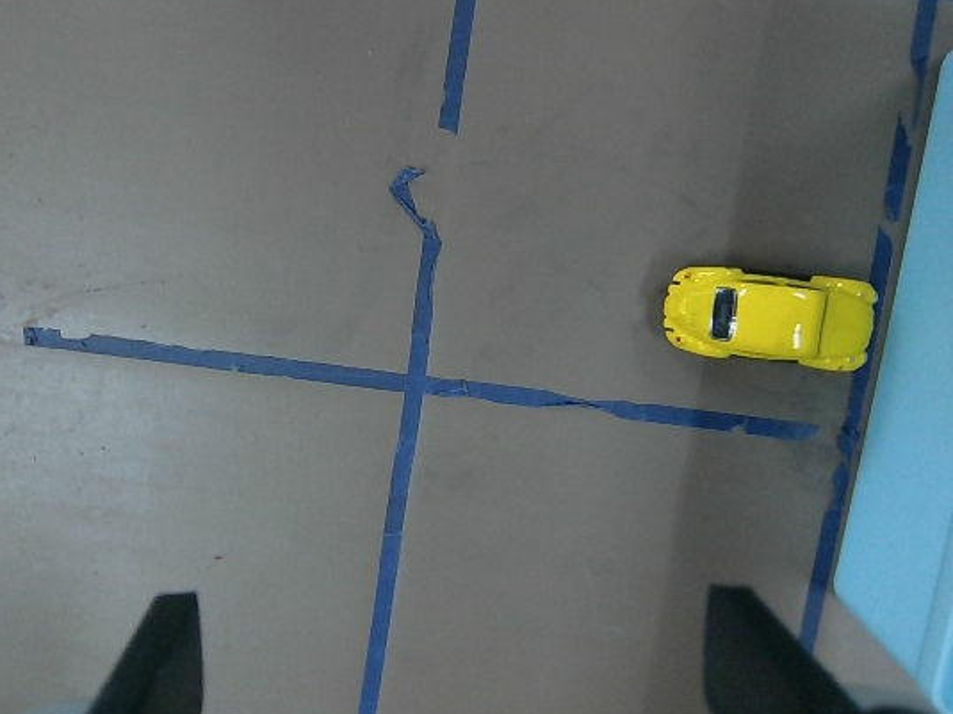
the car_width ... 0.041 m
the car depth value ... 0.403 m
